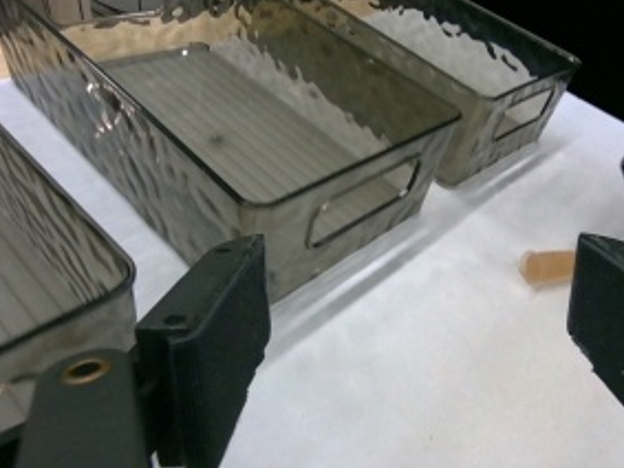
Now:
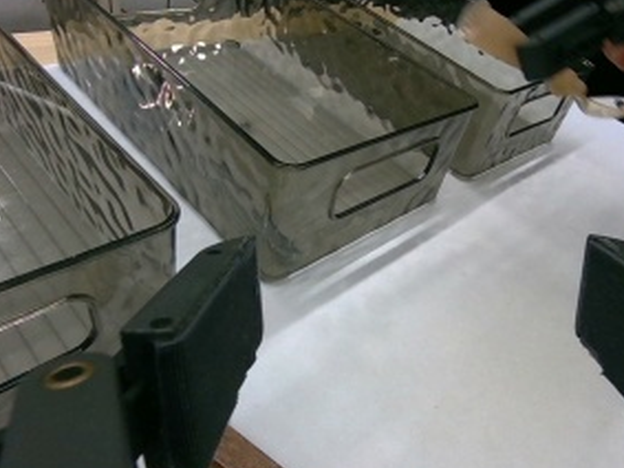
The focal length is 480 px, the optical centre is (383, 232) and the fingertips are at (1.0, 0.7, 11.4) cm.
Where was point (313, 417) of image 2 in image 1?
out of view
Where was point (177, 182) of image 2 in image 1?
[143, 209]
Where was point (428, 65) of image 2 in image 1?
[407, 71]
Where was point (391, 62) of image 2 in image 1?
[368, 67]
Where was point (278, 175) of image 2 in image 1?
[247, 214]
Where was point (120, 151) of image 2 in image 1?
[67, 199]
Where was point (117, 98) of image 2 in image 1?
[74, 118]
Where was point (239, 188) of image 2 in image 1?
[207, 222]
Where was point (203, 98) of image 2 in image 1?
[162, 126]
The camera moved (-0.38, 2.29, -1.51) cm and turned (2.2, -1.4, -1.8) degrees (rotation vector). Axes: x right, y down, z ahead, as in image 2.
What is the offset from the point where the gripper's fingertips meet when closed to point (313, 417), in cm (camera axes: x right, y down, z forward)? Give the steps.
In image 1: out of view, so can't triangulate
Estimated depth: about 20.4 cm
Right of the camera = (x - centre x) * depth / focal length = (313 - 383) * 20.4 / 480 = -3.0 cm
Down from the camera = (y - centre y) * depth / focal length = (417 - 232) * 20.4 / 480 = 7.9 cm
From the fingertips = (right, down, depth) - fingertips = (-3.0, 7.9, 20.4) - (1.0, 0.7, 11.4) = (-4.0, 7.2, 9.0) cm
Would closing now pinch that exact spot? no
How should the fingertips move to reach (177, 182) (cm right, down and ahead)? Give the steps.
In image 1: (143, 209)
Lens distortion: small
Corrected for the turn = (143, 209) rotated by (-2.2, 1.4, 1.8) degrees = (158, 220)
Shift in y = 220 - 182 = 38 px
Pixels from centre = 220 - 232 = -12 px
Depth = (focal length * move down - pixels from centre * move ahead) / shift = (480 * 2.29 - (-12) * (-1.51)) / 38 = (1099.2 - 18.12) / 38 = 1081.08 / 38 = 28.4 cm
Right of the camera = (x - centre x) * depth / focal length = (177 - 383) * 28.4 / 480 = -12.2 cm
Down from the camera = (y - centre y) * depth / focal length = (182 - 232) * 28.4 / 480 = -3.0 cm
From the fingertips = (right, down, depth) - fingertips = (-12.2, -3.0, 28.4) - (1.0, 0.7, 11.4) = (-13.2, -3.7, 17.0) cm
Would closing now pinch that exact spot? no
